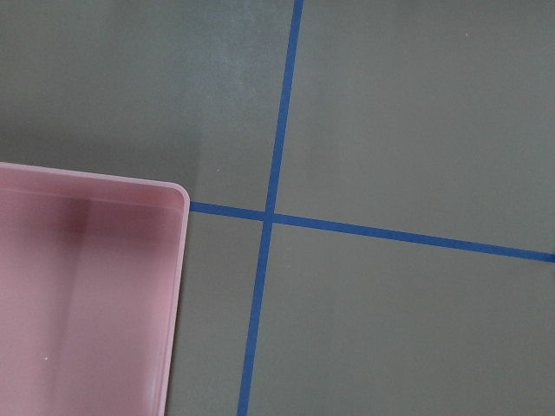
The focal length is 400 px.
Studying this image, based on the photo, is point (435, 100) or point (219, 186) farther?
point (435, 100)

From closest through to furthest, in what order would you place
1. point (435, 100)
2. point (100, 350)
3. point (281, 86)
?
point (100, 350) < point (281, 86) < point (435, 100)

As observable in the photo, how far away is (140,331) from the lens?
0.392 meters

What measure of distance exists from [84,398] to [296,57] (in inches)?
16.10

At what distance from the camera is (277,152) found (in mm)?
434

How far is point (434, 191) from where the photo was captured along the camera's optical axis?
18.09 inches

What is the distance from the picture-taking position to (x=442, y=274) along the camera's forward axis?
0.452 meters

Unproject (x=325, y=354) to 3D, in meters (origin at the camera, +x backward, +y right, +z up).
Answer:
(-0.423, 0.050, -0.156)

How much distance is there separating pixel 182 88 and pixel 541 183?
1.425 feet

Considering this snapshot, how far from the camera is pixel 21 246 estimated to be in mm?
382

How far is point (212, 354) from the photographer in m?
0.404

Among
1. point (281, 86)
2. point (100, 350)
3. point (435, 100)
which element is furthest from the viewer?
point (435, 100)

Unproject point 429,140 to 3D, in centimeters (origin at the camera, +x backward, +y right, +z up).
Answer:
(-46.5, 17.5, 7.6)

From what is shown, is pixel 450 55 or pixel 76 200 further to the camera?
pixel 450 55

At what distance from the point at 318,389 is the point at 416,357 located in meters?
0.114

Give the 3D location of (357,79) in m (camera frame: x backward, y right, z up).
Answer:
(-0.457, 0.090, 0.145)

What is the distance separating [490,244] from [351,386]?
0.745 feet

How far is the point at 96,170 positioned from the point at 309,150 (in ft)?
0.724

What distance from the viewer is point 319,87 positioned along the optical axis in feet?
1.473

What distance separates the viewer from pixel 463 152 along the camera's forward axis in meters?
0.470

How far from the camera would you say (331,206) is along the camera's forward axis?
0.439 m

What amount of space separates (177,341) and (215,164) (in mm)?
184
